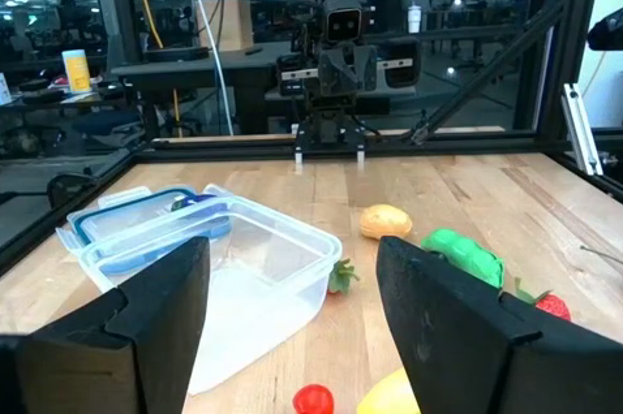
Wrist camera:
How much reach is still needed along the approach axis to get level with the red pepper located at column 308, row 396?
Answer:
The red pepper located at column 308, row 396 is 102 mm ahead.
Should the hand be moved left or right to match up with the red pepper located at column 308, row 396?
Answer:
Easy: right.
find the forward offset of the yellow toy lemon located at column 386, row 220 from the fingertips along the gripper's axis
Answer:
314 mm along the approach axis.
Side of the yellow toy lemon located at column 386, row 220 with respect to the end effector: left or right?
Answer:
Looks like right.
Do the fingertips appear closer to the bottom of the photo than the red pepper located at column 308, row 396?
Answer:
No.
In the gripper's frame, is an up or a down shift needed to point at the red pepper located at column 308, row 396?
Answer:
Go down.
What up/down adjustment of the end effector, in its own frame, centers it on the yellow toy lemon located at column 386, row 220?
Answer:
The gripper should go 135 mm down.
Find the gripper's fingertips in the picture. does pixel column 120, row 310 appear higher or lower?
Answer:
In the picture, pixel column 120, row 310 appears lower than the gripper's fingertips.
